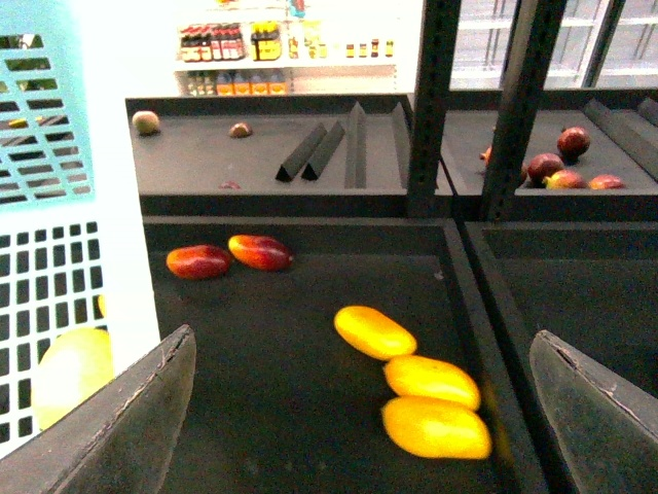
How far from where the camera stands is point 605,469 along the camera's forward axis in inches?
3.03

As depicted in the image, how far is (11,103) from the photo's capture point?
0.996 ft

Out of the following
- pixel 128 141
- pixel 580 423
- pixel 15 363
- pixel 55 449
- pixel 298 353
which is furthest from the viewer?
pixel 298 353

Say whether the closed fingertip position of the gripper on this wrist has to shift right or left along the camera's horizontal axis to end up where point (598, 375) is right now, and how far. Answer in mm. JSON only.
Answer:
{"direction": "right", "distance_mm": 46}

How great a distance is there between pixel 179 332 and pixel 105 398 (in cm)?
2.3

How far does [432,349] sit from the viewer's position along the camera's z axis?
629 millimetres

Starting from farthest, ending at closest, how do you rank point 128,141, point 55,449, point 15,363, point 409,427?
1. point 409,427
2. point 15,363
3. point 128,141
4. point 55,449

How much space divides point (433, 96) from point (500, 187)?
22.5 centimetres

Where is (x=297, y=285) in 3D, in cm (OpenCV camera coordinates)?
(-5.8, 6.2, 75.6)

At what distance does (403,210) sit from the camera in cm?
82.9

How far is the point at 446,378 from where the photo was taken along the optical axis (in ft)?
1.730

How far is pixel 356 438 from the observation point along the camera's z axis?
51.8 cm

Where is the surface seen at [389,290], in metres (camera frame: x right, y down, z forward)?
(0.109, 0.071, 0.751)

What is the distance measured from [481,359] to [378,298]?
22.7 cm

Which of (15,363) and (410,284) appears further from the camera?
(410,284)

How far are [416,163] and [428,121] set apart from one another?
8.1 cm

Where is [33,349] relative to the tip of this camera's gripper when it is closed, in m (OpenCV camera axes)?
(-0.239, 0.053, 0.215)

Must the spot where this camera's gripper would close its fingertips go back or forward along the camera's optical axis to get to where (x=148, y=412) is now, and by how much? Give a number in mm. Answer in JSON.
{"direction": "back", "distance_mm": 23}

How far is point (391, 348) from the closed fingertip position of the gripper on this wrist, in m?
0.504

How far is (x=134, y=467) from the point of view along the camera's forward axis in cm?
7.4

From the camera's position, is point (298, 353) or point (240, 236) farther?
point (240, 236)

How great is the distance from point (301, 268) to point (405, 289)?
0.202 meters

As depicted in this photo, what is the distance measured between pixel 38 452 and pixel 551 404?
0.099 meters

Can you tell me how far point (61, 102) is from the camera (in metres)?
0.313

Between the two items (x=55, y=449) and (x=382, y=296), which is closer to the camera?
(x=55, y=449)

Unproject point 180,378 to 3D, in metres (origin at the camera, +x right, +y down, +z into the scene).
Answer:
(-0.032, 0.028, 0.089)

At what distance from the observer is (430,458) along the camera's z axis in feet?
1.610
